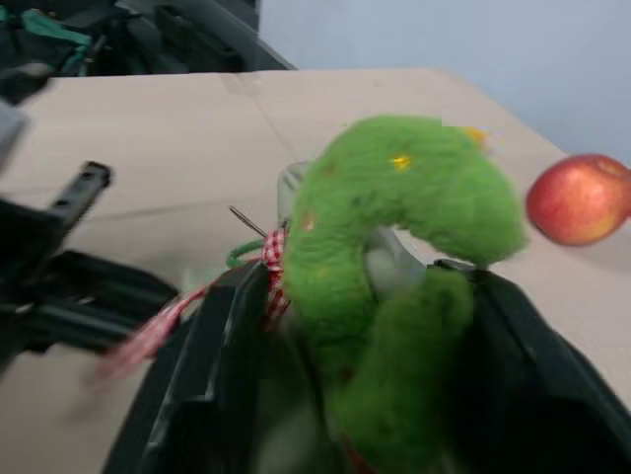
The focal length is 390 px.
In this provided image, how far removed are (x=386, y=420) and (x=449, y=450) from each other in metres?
0.012

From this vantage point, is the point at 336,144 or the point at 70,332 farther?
the point at 70,332

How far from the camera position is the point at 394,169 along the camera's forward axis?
0.080 m

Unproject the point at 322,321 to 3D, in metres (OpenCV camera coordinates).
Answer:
(0.003, 0.019, 0.086)

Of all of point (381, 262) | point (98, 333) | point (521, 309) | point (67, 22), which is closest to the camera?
point (521, 309)

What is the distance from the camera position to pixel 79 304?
140mm

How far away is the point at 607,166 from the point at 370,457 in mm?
405

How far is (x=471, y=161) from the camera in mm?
75

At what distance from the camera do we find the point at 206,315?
70 mm

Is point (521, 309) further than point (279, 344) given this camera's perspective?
No

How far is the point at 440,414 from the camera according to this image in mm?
69

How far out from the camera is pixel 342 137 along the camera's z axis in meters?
0.090

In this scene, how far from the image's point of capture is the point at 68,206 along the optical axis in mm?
157

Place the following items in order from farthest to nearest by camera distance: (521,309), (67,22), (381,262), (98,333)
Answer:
(67,22) → (98,333) → (381,262) → (521,309)

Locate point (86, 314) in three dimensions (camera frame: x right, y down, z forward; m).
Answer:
(-0.079, 0.027, 0.135)

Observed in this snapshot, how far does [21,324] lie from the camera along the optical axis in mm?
132

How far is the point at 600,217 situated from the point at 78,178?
1.339 ft

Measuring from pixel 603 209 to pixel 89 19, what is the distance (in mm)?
1121

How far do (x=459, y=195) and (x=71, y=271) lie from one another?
0.477 feet

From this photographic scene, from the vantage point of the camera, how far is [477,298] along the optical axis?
0.229 feet

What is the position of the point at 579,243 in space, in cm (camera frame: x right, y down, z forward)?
(25.9, 0.6, 37.3)

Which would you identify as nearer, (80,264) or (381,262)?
(381,262)

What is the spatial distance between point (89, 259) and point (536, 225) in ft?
1.312
